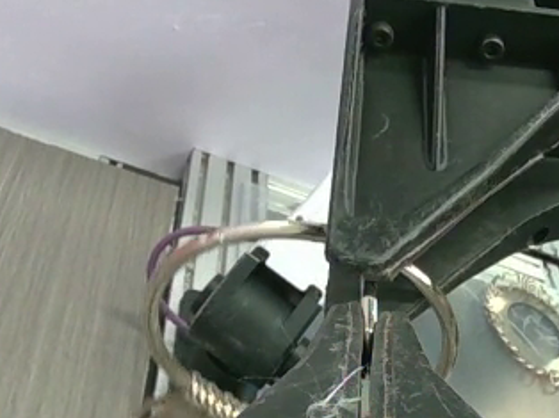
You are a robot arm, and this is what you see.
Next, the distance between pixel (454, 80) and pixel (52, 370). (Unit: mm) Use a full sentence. The straight-line distance between pixel (454, 80) and pixel (52, 370) is 449 mm.
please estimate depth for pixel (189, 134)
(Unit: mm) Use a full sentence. Measured from the camera, pixel (189, 134) is 788 mm away.
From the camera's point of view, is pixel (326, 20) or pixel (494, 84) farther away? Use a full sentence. Depth comparison of pixel (494, 84) and pixel (326, 20): the farther is pixel (326, 20).
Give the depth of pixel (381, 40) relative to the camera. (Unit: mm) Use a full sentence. In this image, the depth of pixel (381, 40) is roughly 184 mm.
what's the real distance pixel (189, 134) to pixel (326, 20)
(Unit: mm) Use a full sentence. The distance from pixel (189, 134) to pixel (326, 20) is 199 mm.
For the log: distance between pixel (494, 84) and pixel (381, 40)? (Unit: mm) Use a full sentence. The vector from pixel (494, 84) to pixel (381, 40) has a length of 32 mm.
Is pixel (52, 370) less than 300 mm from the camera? no
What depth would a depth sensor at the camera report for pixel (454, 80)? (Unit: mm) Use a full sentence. Pixel (454, 80) is at a depth of 178 mm.
